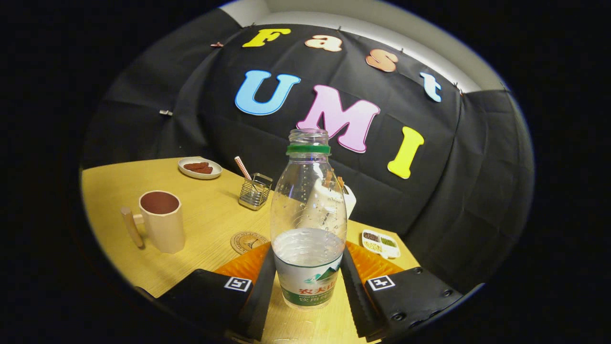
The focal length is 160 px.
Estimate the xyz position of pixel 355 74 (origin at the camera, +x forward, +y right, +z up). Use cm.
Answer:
(61.6, 23.8, 61.7)

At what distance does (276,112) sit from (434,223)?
106.2 centimetres

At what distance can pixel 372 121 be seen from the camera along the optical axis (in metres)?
0.653

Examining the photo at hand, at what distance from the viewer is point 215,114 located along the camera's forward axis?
27.53 inches

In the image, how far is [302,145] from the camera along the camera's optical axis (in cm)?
10.1

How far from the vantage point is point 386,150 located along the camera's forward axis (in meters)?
0.671

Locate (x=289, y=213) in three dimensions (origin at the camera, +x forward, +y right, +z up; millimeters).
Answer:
(102, -14, -27)

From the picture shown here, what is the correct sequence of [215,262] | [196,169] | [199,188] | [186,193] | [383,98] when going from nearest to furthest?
[215,262]
[186,193]
[199,188]
[196,169]
[383,98]

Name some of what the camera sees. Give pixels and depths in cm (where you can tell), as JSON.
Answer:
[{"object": "table", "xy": [205, 224], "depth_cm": 28.8}, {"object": "round coaster", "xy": [247, 241], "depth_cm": 27.9}, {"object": "cup", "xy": [162, 220]}]

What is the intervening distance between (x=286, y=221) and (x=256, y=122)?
2.373 ft

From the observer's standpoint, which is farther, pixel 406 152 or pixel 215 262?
pixel 406 152

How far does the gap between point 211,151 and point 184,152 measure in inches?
9.61

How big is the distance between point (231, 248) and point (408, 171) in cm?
80.6

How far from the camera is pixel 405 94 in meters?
0.619

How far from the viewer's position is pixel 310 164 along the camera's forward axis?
0.340 feet

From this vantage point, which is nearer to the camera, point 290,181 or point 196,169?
point 290,181

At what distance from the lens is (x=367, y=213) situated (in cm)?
73.3

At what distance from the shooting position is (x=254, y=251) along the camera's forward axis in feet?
0.381
